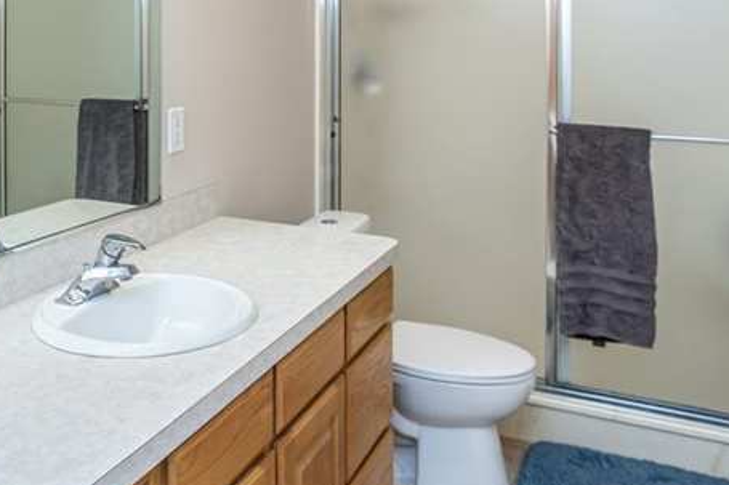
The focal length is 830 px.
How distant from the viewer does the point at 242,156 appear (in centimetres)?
255

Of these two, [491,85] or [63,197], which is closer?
[63,197]

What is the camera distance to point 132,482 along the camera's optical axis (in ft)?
3.50

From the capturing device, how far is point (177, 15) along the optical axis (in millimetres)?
2071

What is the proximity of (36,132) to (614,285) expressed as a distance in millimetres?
1993

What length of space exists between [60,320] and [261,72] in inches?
54.4

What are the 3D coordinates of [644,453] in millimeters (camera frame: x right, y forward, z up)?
(870, 3024, -660)

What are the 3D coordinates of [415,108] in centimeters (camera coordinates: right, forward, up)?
(18, 309, 50)

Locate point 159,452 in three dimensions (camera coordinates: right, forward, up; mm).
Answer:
(-276, 1122, -277)

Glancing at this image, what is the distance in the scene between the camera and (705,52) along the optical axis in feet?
9.09

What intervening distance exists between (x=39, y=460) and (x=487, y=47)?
7.64 feet

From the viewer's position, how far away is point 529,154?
9.83 feet

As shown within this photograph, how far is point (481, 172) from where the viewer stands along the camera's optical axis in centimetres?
306

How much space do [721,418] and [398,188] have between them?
4.06ft

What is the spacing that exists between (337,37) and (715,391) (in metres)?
1.71

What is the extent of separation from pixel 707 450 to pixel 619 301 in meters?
0.51

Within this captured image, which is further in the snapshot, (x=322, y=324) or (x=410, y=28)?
(x=410, y=28)

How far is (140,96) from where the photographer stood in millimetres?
1956

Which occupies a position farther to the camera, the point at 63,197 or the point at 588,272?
the point at 588,272

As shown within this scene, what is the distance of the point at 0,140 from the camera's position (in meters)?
1.53

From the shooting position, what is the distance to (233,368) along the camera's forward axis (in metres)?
1.33

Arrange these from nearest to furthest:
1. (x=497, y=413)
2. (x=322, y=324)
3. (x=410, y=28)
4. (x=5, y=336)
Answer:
(x=5, y=336) < (x=322, y=324) < (x=497, y=413) < (x=410, y=28)

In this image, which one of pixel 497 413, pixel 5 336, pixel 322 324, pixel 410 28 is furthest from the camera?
pixel 410 28
